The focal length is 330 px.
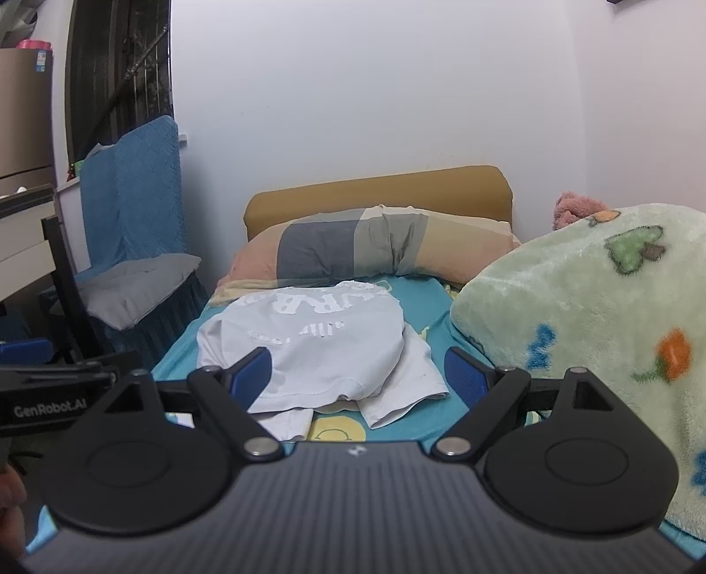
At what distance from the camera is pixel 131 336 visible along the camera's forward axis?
2.403 ft

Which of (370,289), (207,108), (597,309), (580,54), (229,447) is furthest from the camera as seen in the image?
(207,108)

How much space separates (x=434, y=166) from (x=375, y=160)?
193 mm

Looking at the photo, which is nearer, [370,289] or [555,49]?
[370,289]

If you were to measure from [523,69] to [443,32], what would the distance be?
0.973 ft

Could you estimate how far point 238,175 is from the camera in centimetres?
108.6

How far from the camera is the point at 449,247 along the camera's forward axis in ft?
2.124

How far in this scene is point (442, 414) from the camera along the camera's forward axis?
32.2 centimetres

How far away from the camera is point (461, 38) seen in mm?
828

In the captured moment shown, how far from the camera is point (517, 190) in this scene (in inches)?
38.71

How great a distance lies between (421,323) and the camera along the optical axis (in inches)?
19.83

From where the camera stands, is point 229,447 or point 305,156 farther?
point 305,156

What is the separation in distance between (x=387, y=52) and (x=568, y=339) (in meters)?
1.008

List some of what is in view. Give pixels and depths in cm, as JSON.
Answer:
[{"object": "bunched-up green fleece blanket", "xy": [595, 318], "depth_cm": 25.9}]

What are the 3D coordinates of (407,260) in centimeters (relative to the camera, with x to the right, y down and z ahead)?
(9.9, -3.5, 66.3)

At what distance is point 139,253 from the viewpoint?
1003 mm

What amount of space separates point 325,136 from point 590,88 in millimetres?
942

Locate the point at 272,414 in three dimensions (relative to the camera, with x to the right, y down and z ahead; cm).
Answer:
(-9.7, 15.4, 33.9)
